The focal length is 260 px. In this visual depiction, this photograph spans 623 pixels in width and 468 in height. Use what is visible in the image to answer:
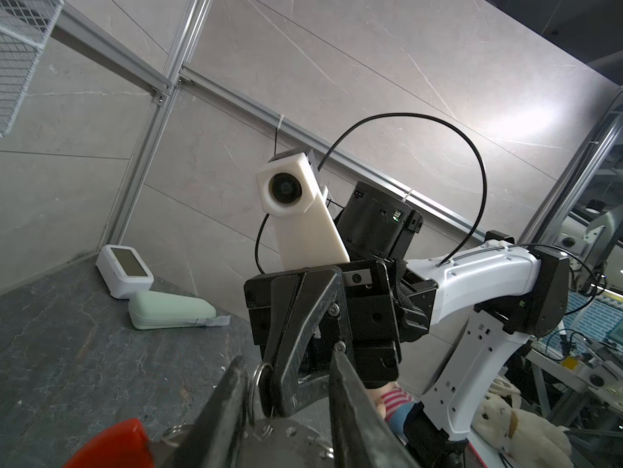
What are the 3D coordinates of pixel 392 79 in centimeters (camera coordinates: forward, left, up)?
(66.1, -20.1, 36.2)

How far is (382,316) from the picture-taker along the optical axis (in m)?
0.175

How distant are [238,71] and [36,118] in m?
0.416

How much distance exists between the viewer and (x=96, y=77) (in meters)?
0.411

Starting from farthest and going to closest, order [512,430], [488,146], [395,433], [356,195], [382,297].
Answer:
1. [512,430]
2. [488,146]
3. [395,433]
4. [356,195]
5. [382,297]

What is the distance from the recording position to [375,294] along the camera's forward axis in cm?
17.9

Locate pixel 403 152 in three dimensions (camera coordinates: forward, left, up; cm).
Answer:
(70.2, -23.9, 20.0)

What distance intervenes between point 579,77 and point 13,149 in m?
1.185

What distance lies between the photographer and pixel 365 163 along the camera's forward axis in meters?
0.677

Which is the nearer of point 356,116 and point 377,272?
point 377,272

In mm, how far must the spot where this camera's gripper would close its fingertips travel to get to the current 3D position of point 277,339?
30

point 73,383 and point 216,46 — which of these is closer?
point 73,383

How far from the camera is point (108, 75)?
434 millimetres

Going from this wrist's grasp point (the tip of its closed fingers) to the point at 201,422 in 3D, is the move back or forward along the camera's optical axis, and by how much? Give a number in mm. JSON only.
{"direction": "back", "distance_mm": 30}

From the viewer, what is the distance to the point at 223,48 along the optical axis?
606 mm

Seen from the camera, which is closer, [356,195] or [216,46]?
[356,195]

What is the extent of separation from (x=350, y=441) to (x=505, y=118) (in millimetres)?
866

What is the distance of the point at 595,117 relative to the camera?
0.727m

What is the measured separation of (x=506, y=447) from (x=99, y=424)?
965 millimetres

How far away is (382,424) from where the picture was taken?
67 millimetres

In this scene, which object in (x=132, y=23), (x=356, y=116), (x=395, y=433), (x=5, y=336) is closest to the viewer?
(x=5, y=336)

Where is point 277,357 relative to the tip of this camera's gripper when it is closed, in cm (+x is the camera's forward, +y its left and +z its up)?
(1.9, 0.6, -0.3)

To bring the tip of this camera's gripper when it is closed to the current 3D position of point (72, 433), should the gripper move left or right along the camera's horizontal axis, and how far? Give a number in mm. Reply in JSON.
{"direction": "left", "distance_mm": 279}

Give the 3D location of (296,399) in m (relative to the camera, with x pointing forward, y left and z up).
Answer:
(0.114, 0.007, -0.066)

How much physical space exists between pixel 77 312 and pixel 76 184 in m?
0.229

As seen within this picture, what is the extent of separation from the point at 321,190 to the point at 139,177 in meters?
0.643

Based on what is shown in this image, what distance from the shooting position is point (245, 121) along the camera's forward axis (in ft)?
2.110
